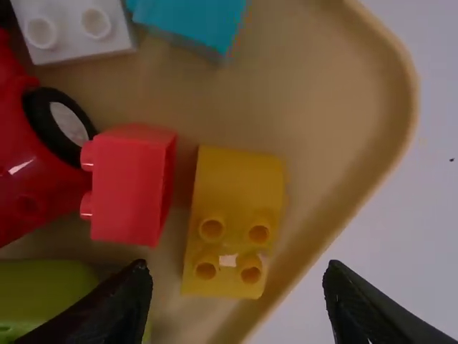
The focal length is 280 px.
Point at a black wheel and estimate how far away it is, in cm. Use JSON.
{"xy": [68, 124], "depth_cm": 8.6}
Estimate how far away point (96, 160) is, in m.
0.077
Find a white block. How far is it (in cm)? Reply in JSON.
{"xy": [108, 44], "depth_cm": 8.9}
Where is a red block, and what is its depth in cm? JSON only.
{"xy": [129, 189], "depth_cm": 8.0}
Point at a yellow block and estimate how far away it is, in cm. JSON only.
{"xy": [243, 180], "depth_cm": 9.6}
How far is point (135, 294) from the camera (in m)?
0.081
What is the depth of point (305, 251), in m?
0.122
